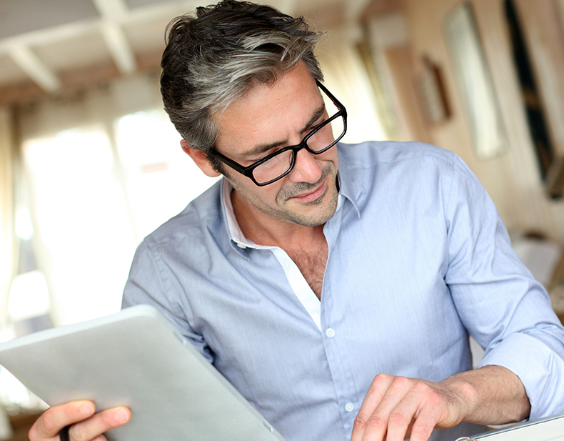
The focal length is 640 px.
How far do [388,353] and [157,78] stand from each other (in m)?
5.99

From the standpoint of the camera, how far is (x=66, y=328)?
698mm

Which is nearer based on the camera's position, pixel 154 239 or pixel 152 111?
pixel 154 239

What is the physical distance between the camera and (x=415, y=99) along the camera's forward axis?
657 centimetres

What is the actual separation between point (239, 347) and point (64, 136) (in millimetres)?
6027

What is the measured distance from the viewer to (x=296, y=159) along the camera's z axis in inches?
45.1

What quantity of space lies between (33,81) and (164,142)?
141cm

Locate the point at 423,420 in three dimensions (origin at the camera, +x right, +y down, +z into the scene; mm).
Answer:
(181, 257, 831)

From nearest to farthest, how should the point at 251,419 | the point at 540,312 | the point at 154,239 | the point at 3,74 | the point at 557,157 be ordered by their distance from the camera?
the point at 251,419 → the point at 540,312 → the point at 154,239 → the point at 557,157 → the point at 3,74

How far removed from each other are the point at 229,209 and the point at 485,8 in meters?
3.33

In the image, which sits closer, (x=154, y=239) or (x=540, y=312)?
(x=540, y=312)

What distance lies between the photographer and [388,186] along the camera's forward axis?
4.15 ft

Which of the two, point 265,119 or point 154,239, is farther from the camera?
point 154,239

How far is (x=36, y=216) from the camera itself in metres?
6.67

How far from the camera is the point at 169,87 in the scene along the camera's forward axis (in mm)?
1241

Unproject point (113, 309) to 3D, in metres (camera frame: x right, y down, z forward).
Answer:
(-1.75, 0.93, 6.71)

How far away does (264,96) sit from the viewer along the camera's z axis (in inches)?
44.2

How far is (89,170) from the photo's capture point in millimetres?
6708

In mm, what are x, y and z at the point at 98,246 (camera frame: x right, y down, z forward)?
(-1892, 264, 6642)

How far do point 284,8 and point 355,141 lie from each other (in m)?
1.69

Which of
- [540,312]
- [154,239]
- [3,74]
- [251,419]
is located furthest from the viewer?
[3,74]

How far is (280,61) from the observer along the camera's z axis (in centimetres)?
112

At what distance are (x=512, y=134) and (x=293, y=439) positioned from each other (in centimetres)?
342
